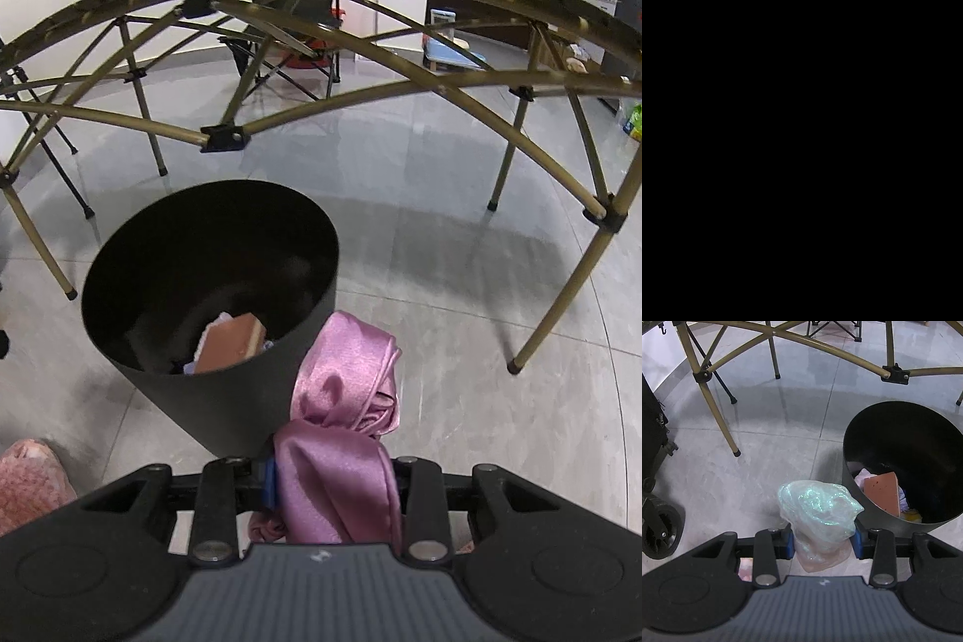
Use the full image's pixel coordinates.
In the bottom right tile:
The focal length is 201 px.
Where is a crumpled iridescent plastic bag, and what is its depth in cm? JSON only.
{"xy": [819, 512], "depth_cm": 12.5}
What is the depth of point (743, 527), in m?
0.484
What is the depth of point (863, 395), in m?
0.729
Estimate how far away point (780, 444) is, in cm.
61.5
